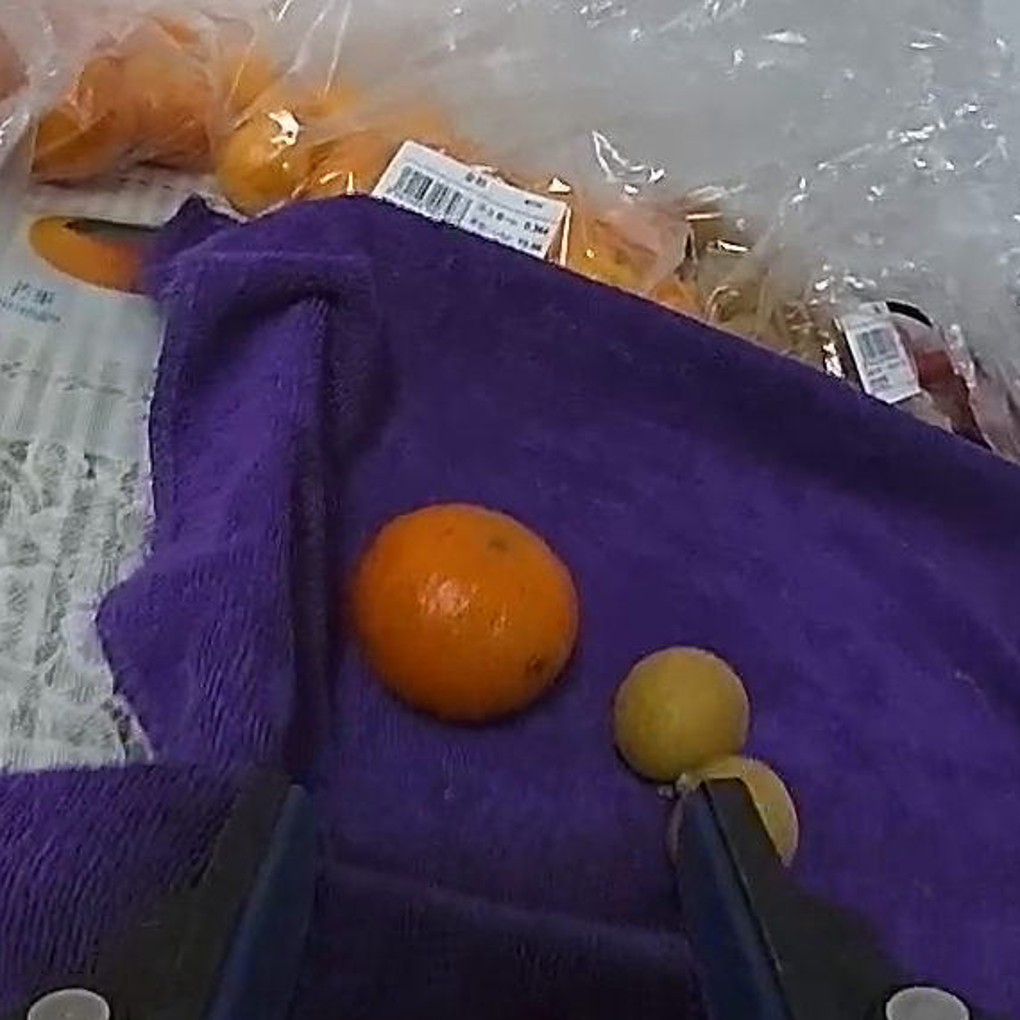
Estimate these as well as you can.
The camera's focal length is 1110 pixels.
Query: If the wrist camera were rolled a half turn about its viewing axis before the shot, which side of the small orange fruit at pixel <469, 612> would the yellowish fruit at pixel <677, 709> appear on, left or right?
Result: left
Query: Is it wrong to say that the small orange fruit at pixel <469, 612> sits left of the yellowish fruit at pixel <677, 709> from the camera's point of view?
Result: no
